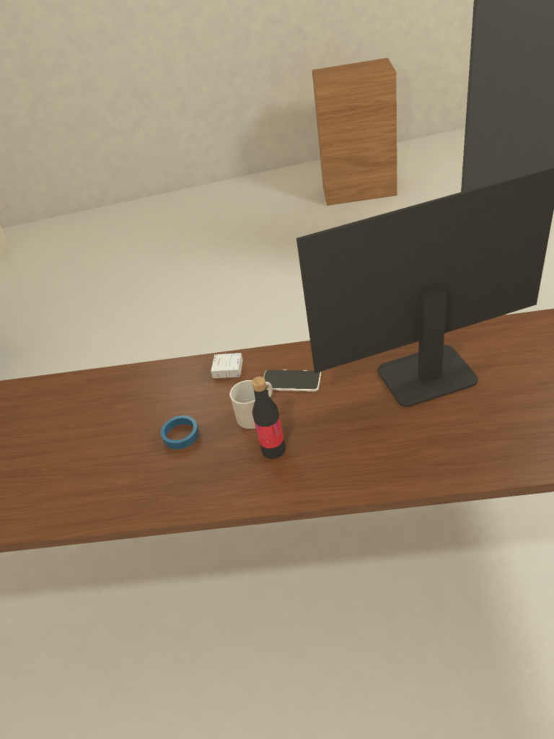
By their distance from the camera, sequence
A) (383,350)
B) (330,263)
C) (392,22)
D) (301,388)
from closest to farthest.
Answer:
(330,263)
(383,350)
(301,388)
(392,22)

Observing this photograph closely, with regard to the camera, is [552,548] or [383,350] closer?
[383,350]

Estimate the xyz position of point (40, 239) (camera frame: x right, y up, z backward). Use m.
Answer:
(-1.506, 0.823, -3.838)

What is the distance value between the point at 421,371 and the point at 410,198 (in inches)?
90.77

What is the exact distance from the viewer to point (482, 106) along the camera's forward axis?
227.5cm

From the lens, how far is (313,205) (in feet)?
12.03

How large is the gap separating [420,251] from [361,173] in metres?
2.36

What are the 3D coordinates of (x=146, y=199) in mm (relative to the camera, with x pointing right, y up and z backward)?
(-879, 1141, -4057)

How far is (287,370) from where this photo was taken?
167.0 centimetres

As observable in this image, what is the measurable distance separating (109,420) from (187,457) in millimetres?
280

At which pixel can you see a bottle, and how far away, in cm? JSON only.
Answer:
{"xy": [267, 421], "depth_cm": 136.9}

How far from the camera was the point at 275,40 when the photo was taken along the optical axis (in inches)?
142.06

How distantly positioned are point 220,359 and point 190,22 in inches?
104.53

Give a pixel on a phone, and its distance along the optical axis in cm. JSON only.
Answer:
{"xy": [293, 379], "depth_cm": 163.9}

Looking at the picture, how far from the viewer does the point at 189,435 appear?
4.984 feet

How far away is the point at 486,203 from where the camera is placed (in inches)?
50.97

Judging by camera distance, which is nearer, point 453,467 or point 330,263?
point 330,263

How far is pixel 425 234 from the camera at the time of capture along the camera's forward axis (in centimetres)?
130.1

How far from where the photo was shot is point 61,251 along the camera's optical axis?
368.3cm
